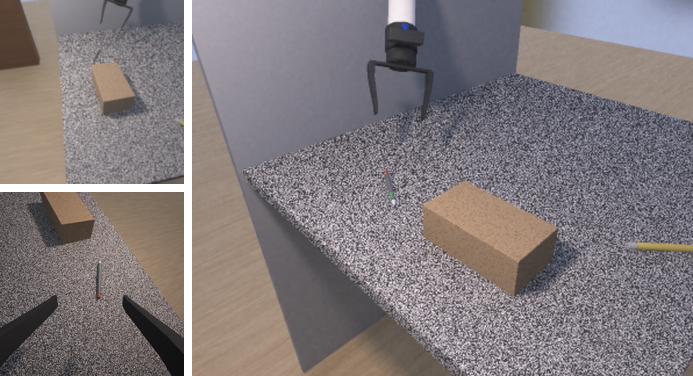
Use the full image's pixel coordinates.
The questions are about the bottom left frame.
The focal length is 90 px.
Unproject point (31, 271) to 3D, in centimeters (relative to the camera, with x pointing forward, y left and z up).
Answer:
(25.2, 16.1, 3.3)

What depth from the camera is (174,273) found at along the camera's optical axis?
1461 mm

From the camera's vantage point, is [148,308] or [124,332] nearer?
[124,332]

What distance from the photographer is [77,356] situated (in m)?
0.20

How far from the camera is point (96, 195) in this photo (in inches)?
72.63

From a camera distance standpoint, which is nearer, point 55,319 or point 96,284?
point 55,319

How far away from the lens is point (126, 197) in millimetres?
2062

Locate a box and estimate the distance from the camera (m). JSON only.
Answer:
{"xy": [66, 211], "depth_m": 0.267}

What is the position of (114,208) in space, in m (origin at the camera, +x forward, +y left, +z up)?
(1.803, -0.431, 1.451)

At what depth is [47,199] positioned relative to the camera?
0.27 metres

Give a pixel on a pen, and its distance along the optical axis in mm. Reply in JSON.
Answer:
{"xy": [99, 280], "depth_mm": 271}

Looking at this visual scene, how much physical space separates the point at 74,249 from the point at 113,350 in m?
0.30

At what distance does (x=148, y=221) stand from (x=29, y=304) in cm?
248.1

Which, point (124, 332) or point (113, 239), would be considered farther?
point (113, 239)

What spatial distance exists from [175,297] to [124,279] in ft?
4.76

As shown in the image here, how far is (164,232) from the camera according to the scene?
6.056 ft

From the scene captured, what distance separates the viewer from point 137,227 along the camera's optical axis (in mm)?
1712

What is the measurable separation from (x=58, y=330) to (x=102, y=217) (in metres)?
0.45

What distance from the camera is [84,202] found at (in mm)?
415
